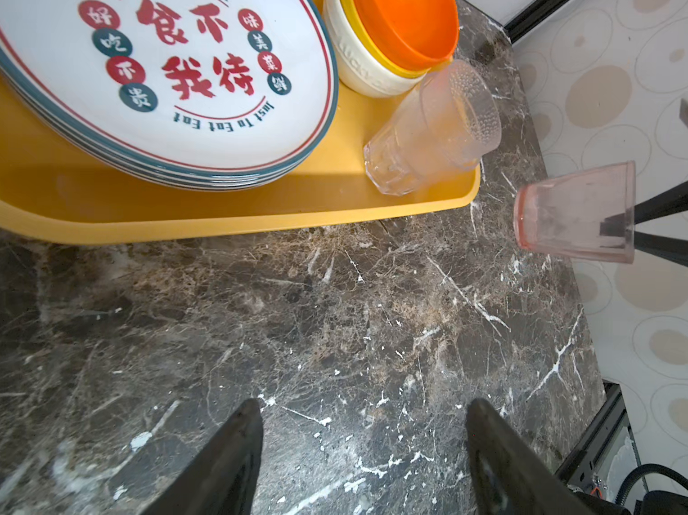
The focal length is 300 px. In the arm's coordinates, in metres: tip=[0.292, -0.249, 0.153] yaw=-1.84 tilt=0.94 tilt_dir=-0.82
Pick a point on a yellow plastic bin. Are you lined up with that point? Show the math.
Yellow plastic bin: pixel (12, 173)
Spot straight below the gripper: (235, 380)
Offset right in the image: about -0.124 m
Offset up in the image: about 0.102 m
Image right, in the arm's axes = (cos(yaw), sin(yaw)) = (cos(-1.84), sin(-1.84)) = (-0.266, -0.964)
Image up, in the arm's axes = (-sin(yaw), cos(yaw)) = (0.964, -0.266)
Move = offset right * image right + offset up * image up = -0.124 * (-0.266, -0.964) + 0.102 * (0.964, -0.266) = (0.131, 0.092) m
Goal = tip + move = (0.292, -0.249) + (0.131, 0.092) = (0.423, -0.157) m
Length of the move = sqrt(0.131^2 + 0.092^2) = 0.160 m
Lined up (within 0.02 m)? 0.160 >= 0.02, so no
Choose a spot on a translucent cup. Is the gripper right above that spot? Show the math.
Translucent cup: pixel (441, 130)
Spot straight below the gripper: (235, 380)
Offset right in the image: about 0.106 m
Offset up in the image: about 0.169 m
Image right, in the arm's axes = (cos(yaw), sin(yaw)) = (cos(-1.84), sin(-1.84)) = (-0.266, -0.964)
Image up, in the arm's axes = (-sin(yaw), cos(yaw)) = (0.964, -0.266)
Move = offset right * image right + offset up * image up = 0.106 * (-0.266, -0.964) + 0.169 * (0.964, -0.266) = (0.135, -0.147) m
Goal = tip + move = (0.292, -0.249) + (0.135, -0.147) = (0.427, -0.396) m
Length of the move = sqrt(0.135^2 + (-0.147)^2) = 0.200 m
Lined up (within 0.02 m)? 0.200 >= 0.02, so no
